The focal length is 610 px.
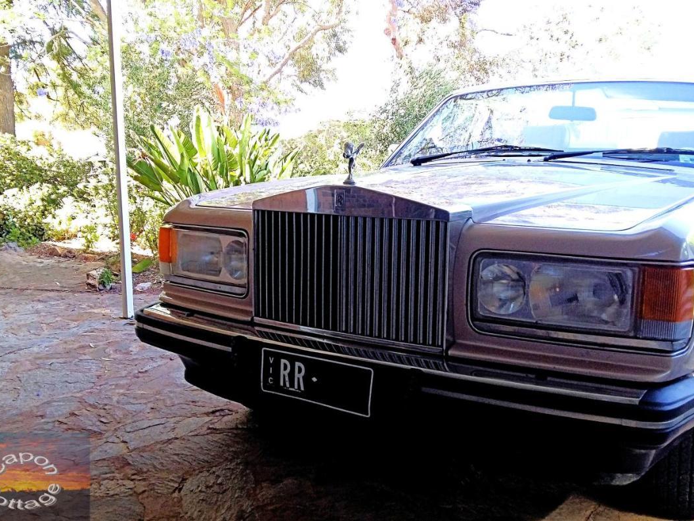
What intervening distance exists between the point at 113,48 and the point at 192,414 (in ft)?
8.55

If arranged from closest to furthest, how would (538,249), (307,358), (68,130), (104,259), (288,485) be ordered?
(538,249)
(307,358)
(288,485)
(104,259)
(68,130)

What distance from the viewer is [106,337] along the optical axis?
424 centimetres

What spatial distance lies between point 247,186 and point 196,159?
343 centimetres

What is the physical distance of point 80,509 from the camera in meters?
2.12

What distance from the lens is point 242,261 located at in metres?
2.13

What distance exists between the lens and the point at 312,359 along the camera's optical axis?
182 cm

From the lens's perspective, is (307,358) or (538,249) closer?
(538,249)

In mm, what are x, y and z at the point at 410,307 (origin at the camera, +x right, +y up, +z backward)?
(180, -132, -1708)

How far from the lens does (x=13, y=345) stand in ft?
13.3

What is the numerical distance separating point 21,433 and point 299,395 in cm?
155

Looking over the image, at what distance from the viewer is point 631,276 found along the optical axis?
4.76ft

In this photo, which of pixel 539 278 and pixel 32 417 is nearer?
pixel 539 278

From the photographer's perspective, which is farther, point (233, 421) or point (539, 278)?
point (233, 421)

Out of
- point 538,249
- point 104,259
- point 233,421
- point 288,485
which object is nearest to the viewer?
point 538,249

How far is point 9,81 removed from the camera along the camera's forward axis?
471 inches

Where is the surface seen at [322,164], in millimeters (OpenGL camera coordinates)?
(-438, 1707, -10851)

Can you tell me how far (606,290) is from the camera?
148cm

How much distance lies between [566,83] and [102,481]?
9.02 ft

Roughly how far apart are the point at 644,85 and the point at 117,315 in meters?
4.04

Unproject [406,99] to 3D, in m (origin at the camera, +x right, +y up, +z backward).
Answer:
(1.01, 2.73, -10.28)

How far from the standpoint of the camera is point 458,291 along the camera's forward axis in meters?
1.64

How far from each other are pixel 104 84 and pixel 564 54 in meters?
9.47
